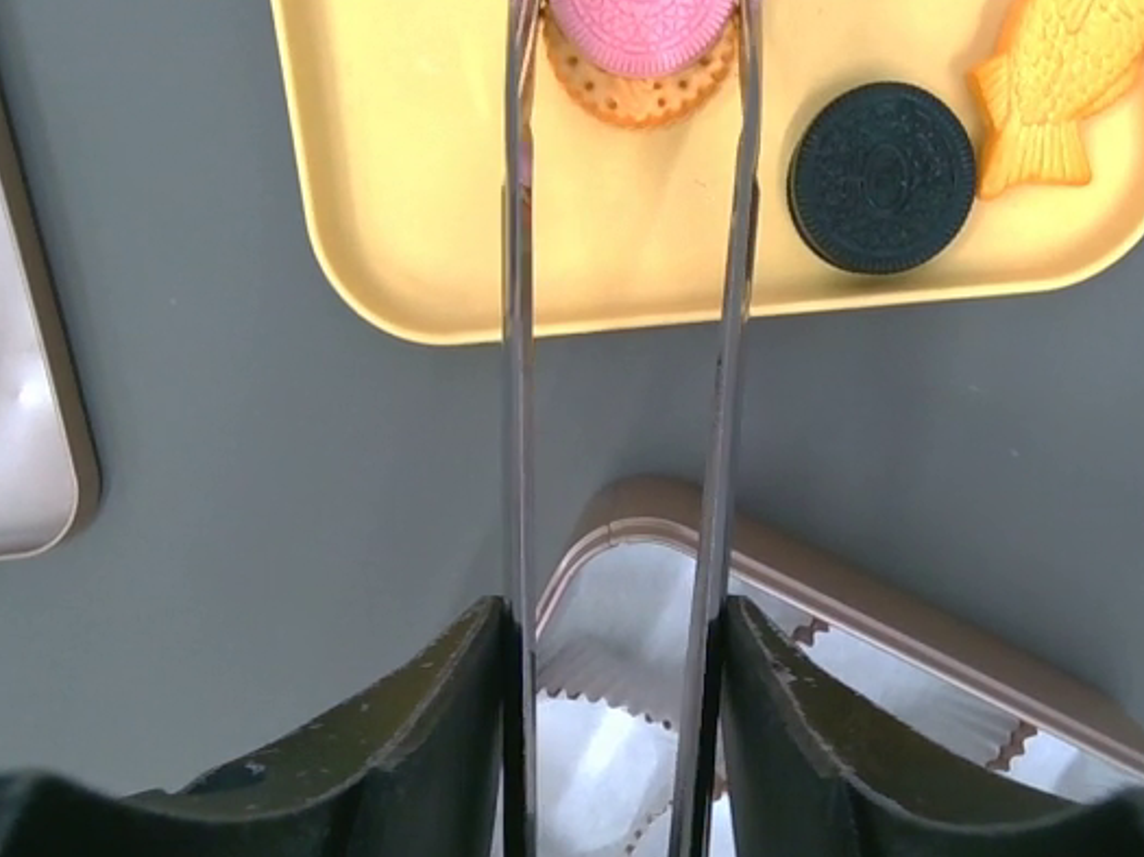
In a mirror-image copy of this picture, where would the pink cookie seen at 643,22 be relative to the black cookie seen at 881,184: left or right?
[1] right
[2] left

1

If the robot shifts sideways to the camera's left, does it go away from or toward the yellow tray seen at 391,53?
[1] away from
[2] toward

2

If the robot grabbed the fish-shaped orange cookie seen at 1079,31 when it meant to grab the pink cookie seen at 643,22, did it err to the left or right?
[1] left
[2] right

2

Which way, left or right in the camera's view, would the fish-shaped orange cookie seen at 1079,31 move if kicked on the side turned toward the black cookie seen at 881,184?
[1] left
[2] right

2

Sweeping your eyes across from the right edge, would the yellow tray seen at 391,53 be seen after or before the midpoint?
[1] before
[2] after

2

